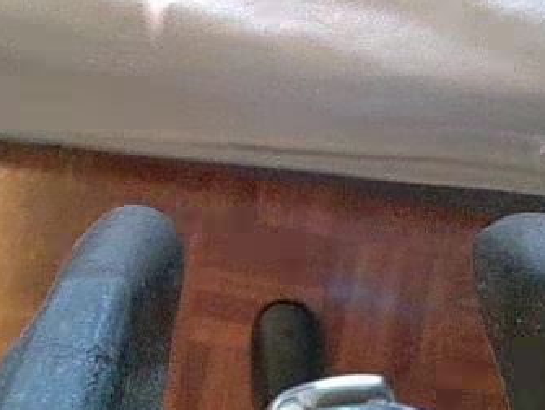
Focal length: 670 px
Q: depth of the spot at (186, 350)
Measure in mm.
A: 663 mm
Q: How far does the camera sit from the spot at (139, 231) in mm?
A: 93 mm
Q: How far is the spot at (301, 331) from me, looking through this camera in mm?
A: 637 mm
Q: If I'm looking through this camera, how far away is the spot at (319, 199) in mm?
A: 660 mm
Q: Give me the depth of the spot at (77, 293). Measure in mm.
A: 73 mm
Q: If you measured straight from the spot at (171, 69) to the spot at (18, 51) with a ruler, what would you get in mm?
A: 73 mm
